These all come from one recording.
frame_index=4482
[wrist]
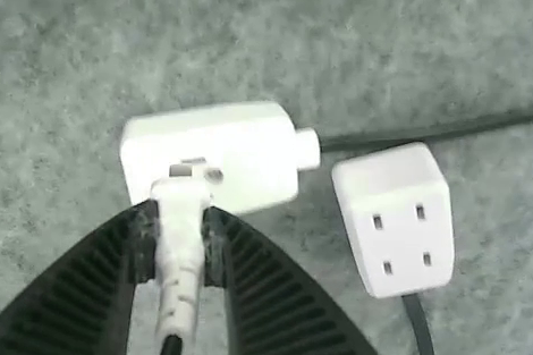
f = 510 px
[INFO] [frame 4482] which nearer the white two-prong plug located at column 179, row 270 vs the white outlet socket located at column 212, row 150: the white two-prong plug
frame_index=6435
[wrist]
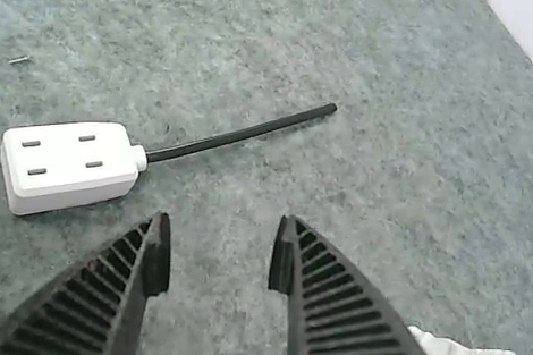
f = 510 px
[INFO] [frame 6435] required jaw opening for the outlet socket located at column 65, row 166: 3.3 cm
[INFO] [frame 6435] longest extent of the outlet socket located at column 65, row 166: 5.8 cm
